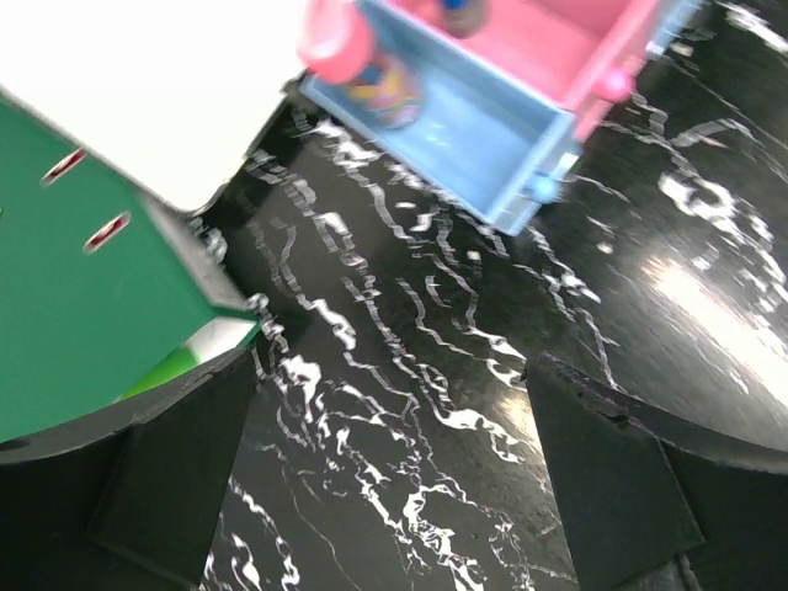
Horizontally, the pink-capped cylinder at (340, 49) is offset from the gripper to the left.
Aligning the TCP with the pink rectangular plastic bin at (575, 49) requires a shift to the right.
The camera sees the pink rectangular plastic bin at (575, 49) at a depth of 33 centimeters.
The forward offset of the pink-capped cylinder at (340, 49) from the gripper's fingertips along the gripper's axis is 19 centimeters.
